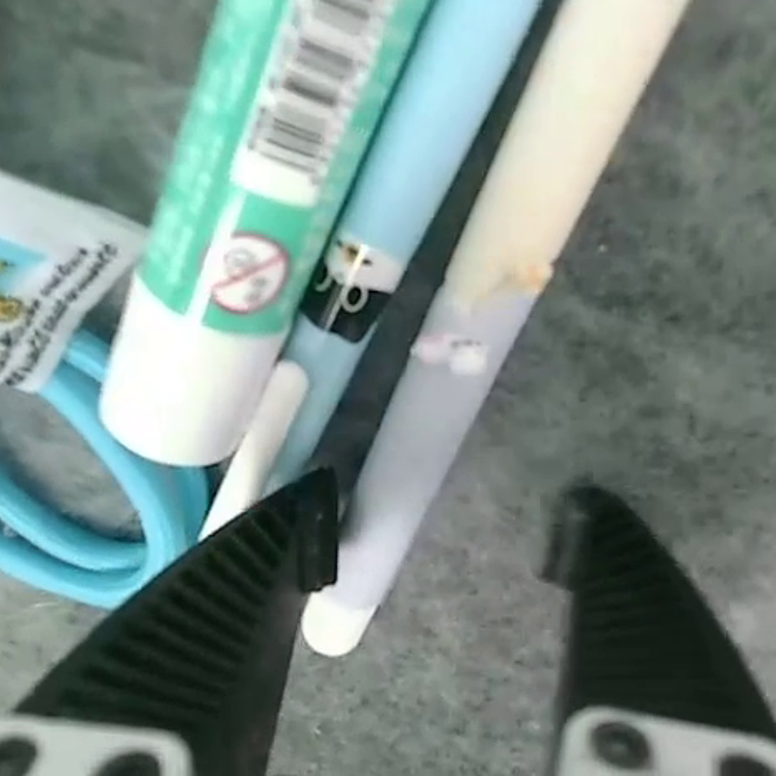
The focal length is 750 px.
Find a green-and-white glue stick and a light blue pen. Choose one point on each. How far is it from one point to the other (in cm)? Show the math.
Green-and-white glue stick: at (304, 54), depth ≈ 8.0 cm
Light blue pen: at (477, 24), depth ≈ 8.3 cm
Offset in the image plane ≈ 1.9 cm
Depth offset = 8.3 − 8.0 = 0.3 cm
Total distance = √(offset in the image plane² + depth offset²) = √(1.9² + 0.3²) = 1.9 cm
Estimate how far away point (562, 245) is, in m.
0.099
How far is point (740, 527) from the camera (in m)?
0.128
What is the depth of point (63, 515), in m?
0.131
